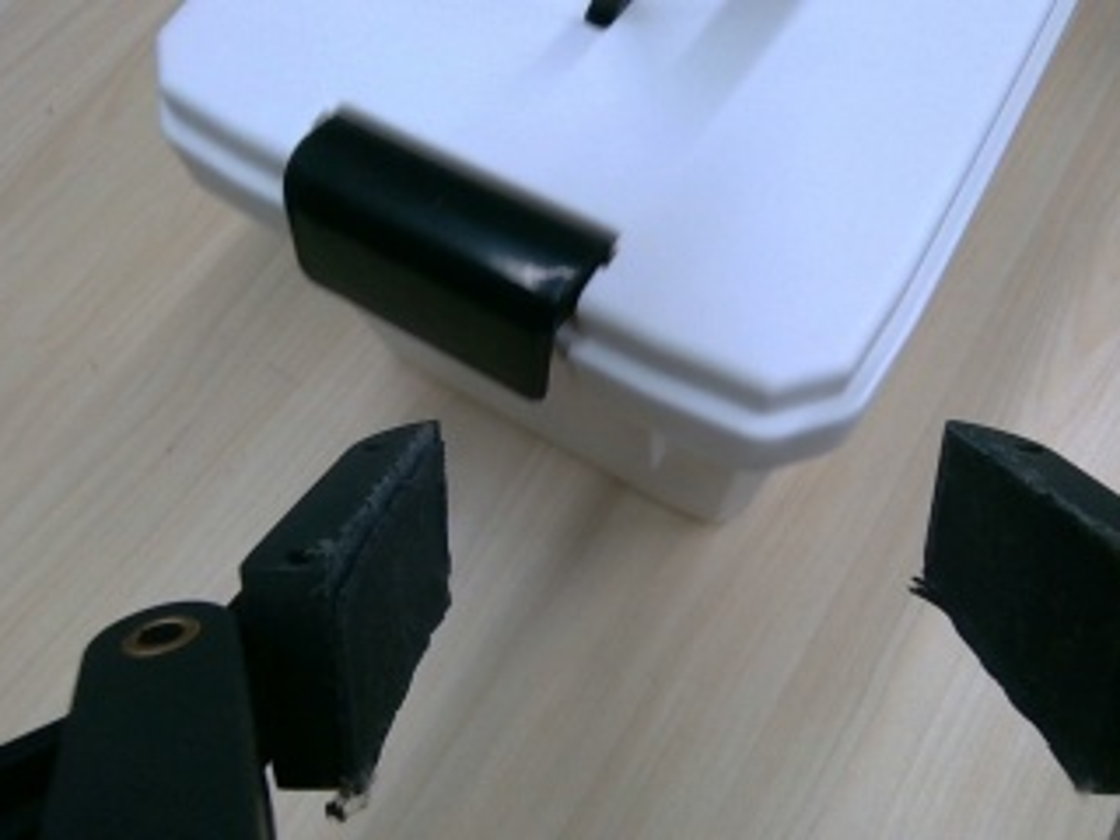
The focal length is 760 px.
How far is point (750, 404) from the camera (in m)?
0.143
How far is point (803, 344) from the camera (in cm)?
13.8
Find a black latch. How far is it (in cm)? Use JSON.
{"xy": [446, 250], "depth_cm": 14.5}
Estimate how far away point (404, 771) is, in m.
0.248
